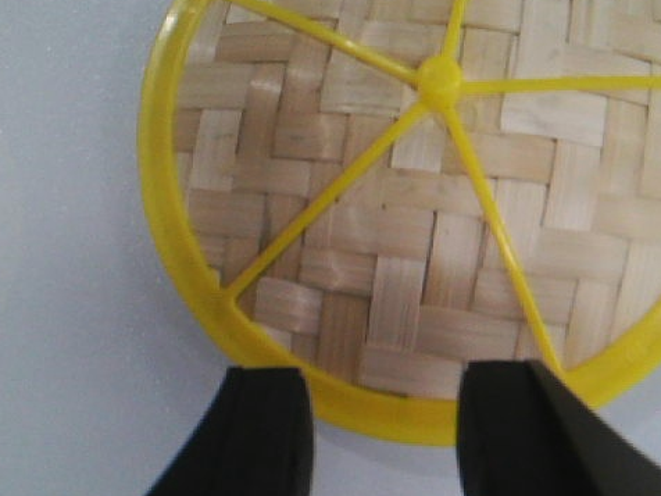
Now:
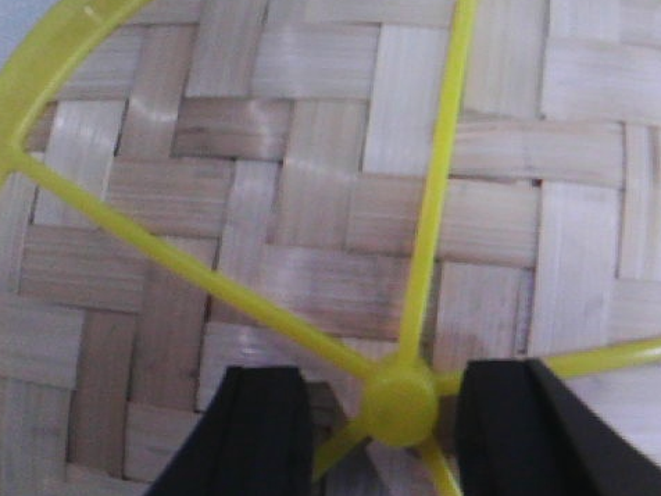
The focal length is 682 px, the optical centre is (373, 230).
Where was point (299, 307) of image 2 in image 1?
[382, 52]
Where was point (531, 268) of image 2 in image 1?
[517, 34]
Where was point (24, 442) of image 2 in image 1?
[210, 144]
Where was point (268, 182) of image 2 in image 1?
out of view
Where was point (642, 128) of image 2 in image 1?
out of view
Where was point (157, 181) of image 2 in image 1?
out of view
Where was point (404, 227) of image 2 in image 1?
[444, 9]
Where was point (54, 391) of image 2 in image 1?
[231, 112]
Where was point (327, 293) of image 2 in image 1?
[398, 44]
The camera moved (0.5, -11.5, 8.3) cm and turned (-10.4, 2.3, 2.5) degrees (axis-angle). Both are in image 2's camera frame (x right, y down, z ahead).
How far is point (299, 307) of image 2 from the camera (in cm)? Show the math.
Same point in image 1: (382, 52)
Lens distortion: small
Without the rotation = (382, 52) rotated by (10.4, -2.3, -2.5) degrees = (343, -88)
Shift in y = -88 - 307 = -395 px
Pixels from centre = -88 - 230 = -318 px
Depth = (focal length × move down - pixels from centre × move ahead) / shift = (682 × (-11.5) - (-318) × 8.3) / (-395) = (-7843 - (-2639.4)) / (-395) = -5203.6 / (-395) = 13.2 cm
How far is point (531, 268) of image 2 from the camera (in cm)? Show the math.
Same point in image 1: (517, 34)
Lens distortion: small
Without the rotation = (517, 34) rotated by (10.4, -2.3, -2.5) degrees = (486, -113)
Shift in y = -113 - 268 = -381 px
Pixels from centre = -113 - 230 = -343 px
Depth = (focal length × move down - pixels from centre × move ahead) / shift = (682 × (-11.5) - (-343) × 8.3) / (-381) = (-7843 - (-2846.9)) / (-381) = -4996.1 / (-381) = 13.1 cm
